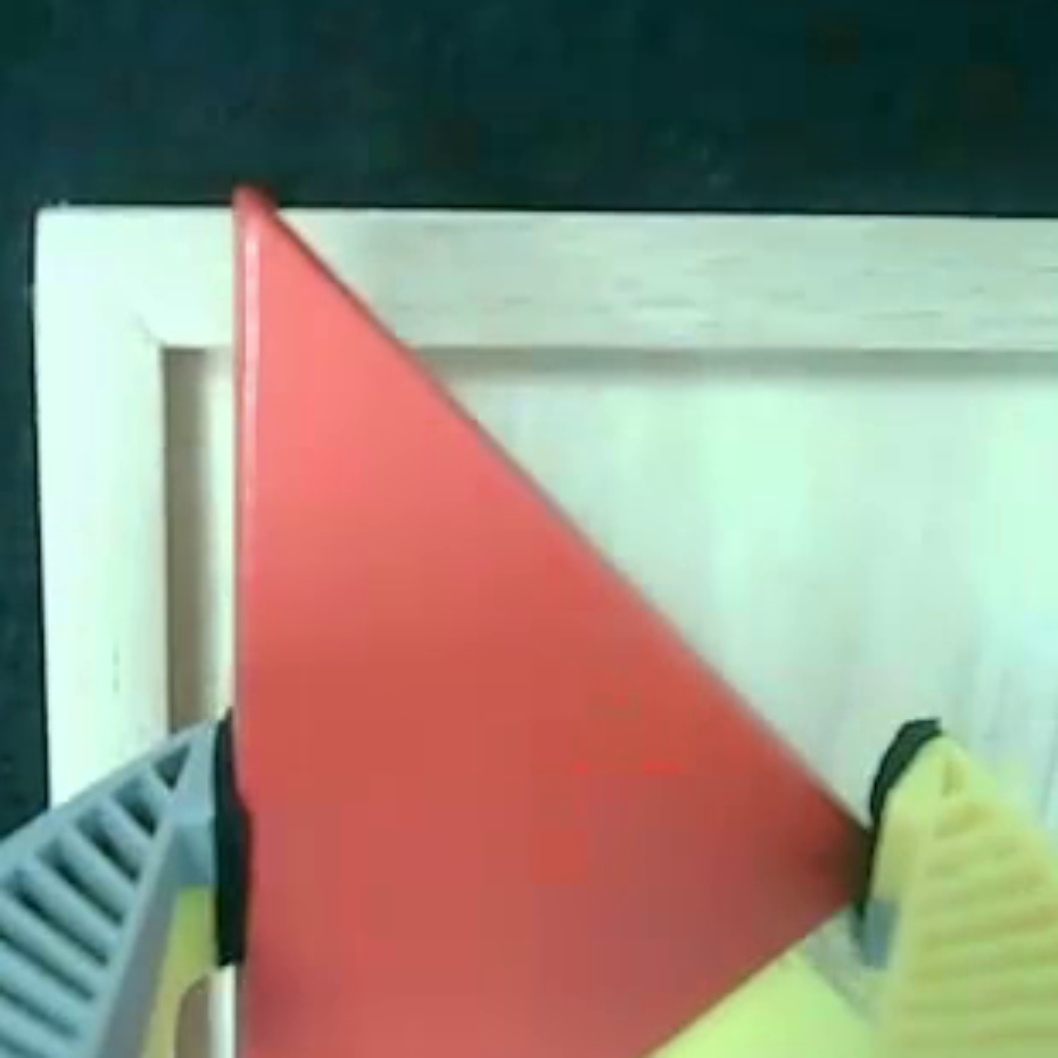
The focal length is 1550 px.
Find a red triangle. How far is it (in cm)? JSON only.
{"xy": [530, 837], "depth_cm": 11.7}
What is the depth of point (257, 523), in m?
0.109
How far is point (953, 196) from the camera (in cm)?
13.2
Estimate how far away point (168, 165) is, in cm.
12.7
